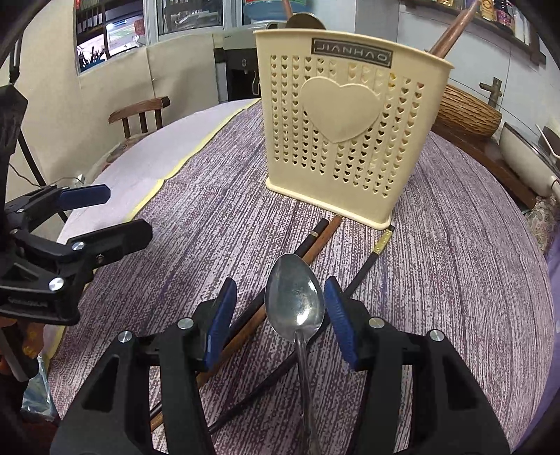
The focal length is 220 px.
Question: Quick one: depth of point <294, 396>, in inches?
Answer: 4

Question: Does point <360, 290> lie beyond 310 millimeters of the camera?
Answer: No.

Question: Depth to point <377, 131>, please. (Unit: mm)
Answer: 127

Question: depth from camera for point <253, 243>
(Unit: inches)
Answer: 7

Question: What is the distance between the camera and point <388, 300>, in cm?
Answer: 14

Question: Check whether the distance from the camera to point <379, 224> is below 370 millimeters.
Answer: Yes.

